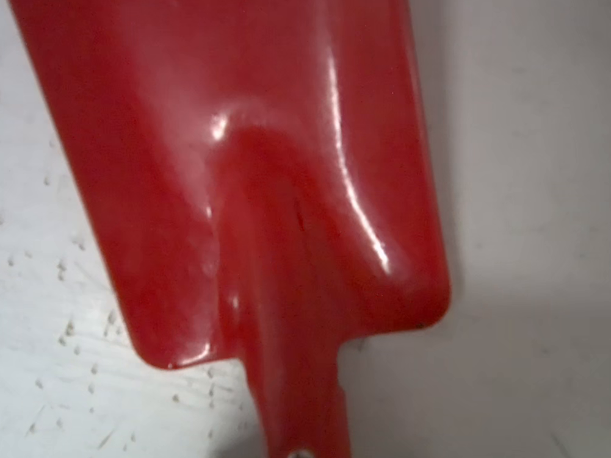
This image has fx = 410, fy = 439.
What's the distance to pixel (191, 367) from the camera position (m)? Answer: 0.091 m.
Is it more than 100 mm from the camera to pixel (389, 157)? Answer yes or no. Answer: No.
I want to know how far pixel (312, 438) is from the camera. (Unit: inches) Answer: 3.0 in.
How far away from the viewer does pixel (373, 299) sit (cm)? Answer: 8.3 cm.
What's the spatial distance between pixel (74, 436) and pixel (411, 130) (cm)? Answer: 10.2 cm.
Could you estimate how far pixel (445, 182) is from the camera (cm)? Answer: 8.3 cm.
